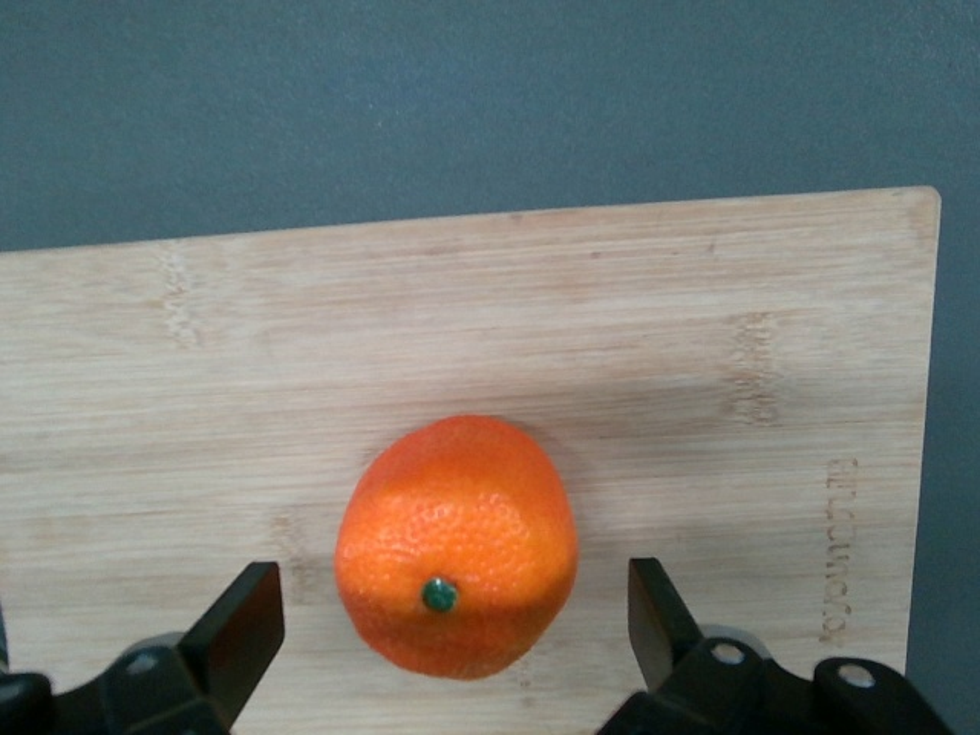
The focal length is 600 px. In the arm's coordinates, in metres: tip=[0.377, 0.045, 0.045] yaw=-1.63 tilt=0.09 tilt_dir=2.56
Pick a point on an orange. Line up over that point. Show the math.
Orange: at (457, 555)
Spot straight below the gripper: (457, 598)
Offset right in the picture ≈ 0.002 m
Offset up in the picture ≈ 0.020 m
Picture right, in the arm's axes = (cos(yaw), sin(yaw)) = (cos(-1.63), sin(-1.63)) = (-0.059, -0.998)
Picture up, in the arm's axes = (-sin(yaw), cos(yaw)) = (0.998, -0.059)
Move = offset right × picture right + offset up × picture up = 0.002 × (-0.059, -0.998) + 0.020 × (0.998, -0.059) = (0.020, -0.003) m
Goal = tip + move = (0.377, 0.045) + (0.020, -0.003) = (0.397, 0.042) m
Distance to move = √(0.020² + (-0.003)²) = 0.02022 m
Already lined up (within 0.02 m)? 0.02022 ≥ 0.02, so no
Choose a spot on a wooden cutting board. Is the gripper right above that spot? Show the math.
Wooden cutting board: at (712, 363)
Spot straight below the gripper: (457, 598)
Offset right in the picture ≈ 0.080 m
Offset up in the picture ≈ 0.059 m
Picture right, in the arm's axes = (cos(yaw), sin(yaw)) = (cos(-1.63), sin(-1.63)) = (-0.059, -0.998)
Picture up, in the arm's axes = (-sin(yaw), cos(yaw)) = (0.998, -0.059)
Move = offset right × picture right + offset up × picture up = 0.080 × (-0.059, -0.998) + 0.059 × (0.998, -0.059) = (0.054, -0.083) m
Goal = tip + move = (0.377, 0.045) + (0.054, -0.083) = (0.431, -0.038) m
Distance to move = √(0.054² + (-0.083)²) = 0.099 m
Lined up (within 0.02 m)? 0.099 ≥ 0.02, so no
